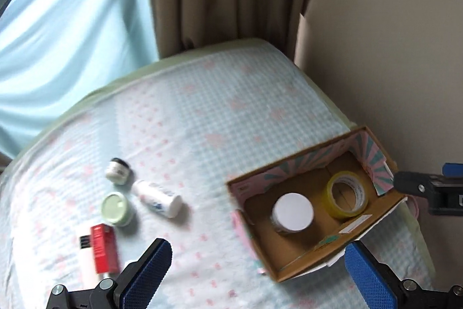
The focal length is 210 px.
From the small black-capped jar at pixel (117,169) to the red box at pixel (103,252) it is 18.0 centimeters.
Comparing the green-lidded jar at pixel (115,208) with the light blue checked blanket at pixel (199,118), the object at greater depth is the light blue checked blanket.
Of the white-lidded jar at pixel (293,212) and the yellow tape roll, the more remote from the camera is the yellow tape roll.
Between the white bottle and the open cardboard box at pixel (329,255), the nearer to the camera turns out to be the open cardboard box.
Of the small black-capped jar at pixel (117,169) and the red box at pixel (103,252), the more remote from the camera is the small black-capped jar.
